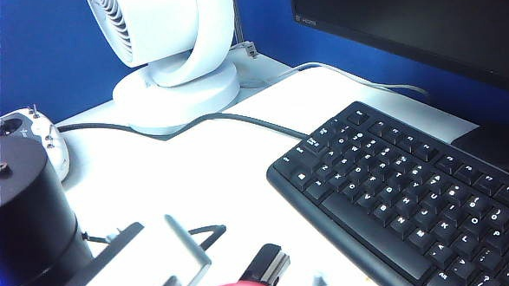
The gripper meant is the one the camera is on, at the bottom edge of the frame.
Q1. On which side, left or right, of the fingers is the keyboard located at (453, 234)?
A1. right

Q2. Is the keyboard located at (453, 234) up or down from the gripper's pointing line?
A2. down

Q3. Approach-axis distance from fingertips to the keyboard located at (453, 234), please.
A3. around 6.7 inches

